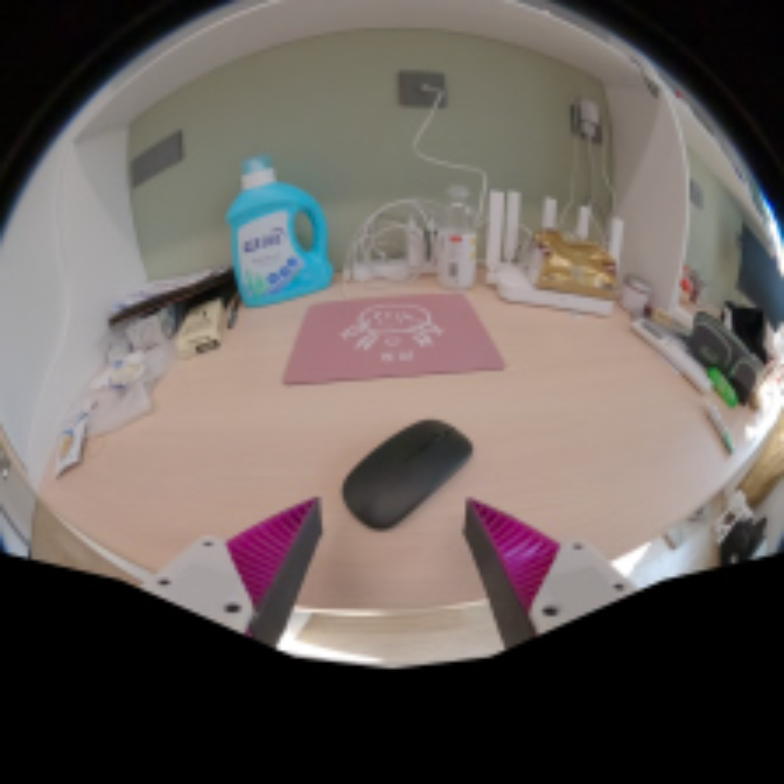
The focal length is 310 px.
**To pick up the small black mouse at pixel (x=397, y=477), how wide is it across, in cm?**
Roughly 5.0 centimetres

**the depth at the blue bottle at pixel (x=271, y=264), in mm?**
Roughly 463 millimetres

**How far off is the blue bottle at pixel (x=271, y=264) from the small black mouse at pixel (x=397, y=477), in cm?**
Roughly 42.9 centimetres

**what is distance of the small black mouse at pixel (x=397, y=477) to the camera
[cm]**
Roughly 21.4 centimetres

